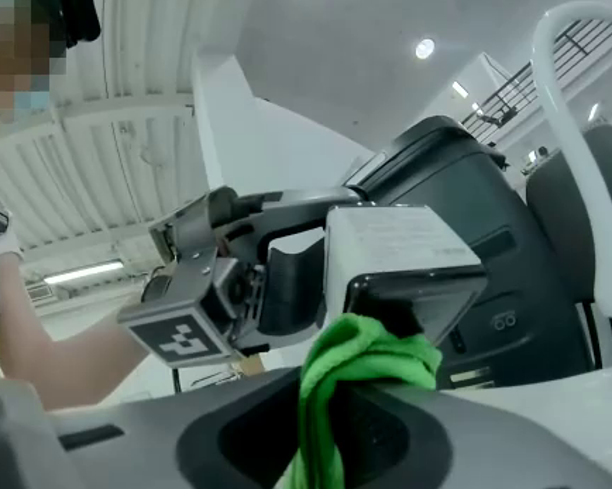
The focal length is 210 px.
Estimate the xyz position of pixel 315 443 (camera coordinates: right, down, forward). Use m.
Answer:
(0.003, 0.100, 0.082)

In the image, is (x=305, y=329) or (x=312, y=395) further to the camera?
(x=305, y=329)

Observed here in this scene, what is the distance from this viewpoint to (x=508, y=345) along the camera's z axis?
0.31 metres

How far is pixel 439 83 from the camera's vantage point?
3931 millimetres

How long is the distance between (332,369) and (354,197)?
122 millimetres

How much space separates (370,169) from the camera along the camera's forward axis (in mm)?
494

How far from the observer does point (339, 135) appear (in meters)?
2.89

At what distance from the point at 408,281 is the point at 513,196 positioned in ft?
1.72

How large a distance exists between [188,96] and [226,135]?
114.2cm

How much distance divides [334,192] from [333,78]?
4890 millimetres

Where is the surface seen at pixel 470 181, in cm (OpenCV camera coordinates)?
(36.2, -15.1, 39.3)

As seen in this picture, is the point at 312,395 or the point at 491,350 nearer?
the point at 312,395

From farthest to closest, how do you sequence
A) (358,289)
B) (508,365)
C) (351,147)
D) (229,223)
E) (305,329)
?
(351,147) > (508,365) > (229,223) > (305,329) > (358,289)

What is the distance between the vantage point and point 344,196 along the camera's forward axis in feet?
0.52

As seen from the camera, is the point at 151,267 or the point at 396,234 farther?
the point at 151,267

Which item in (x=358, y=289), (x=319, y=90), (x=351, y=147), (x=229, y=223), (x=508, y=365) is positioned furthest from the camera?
(x=319, y=90)

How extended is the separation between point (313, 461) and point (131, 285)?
4.08 meters

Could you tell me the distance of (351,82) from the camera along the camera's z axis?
12.715 ft

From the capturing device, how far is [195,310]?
0.10 meters

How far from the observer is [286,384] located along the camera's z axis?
0.267ft

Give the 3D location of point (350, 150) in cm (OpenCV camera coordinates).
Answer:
(59.6, -131.7, 280.8)

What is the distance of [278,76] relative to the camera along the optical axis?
343.6 centimetres

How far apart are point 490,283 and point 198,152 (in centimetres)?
205.6
